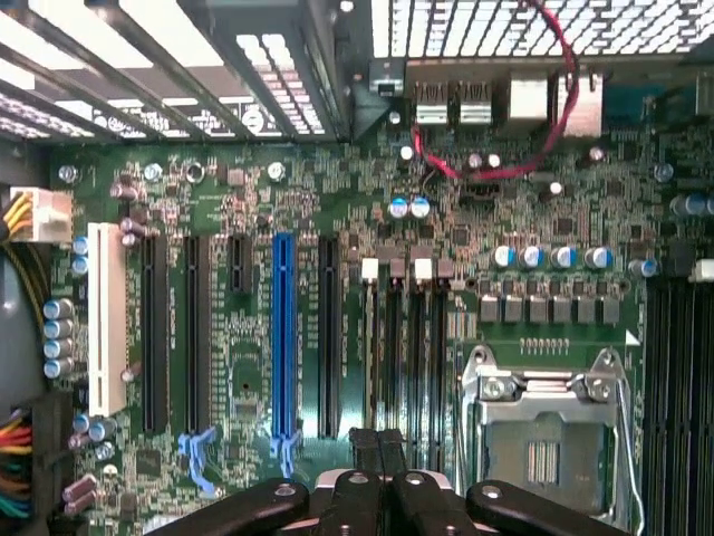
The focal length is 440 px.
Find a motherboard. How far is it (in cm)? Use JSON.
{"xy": [304, 295], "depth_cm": 20.4}
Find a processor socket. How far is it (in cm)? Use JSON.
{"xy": [547, 432], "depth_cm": 19.5}
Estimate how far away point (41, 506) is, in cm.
19.2
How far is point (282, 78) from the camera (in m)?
0.13
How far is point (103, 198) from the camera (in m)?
0.21
